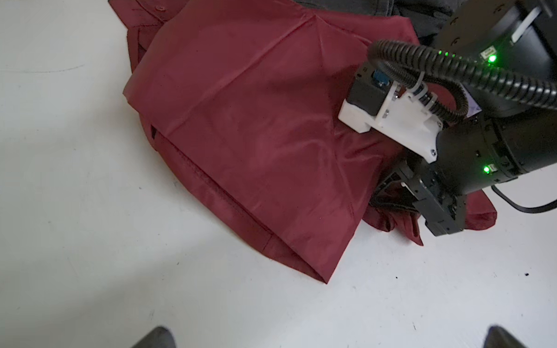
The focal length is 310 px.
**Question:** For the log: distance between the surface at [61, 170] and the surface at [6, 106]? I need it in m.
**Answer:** Somewhere around 0.085 metres.

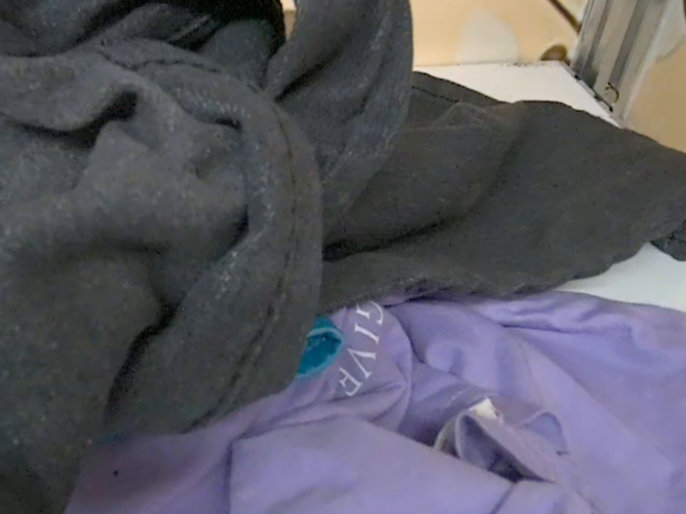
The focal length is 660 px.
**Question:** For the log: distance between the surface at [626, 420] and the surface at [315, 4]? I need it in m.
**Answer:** Somewhere around 0.171 metres.

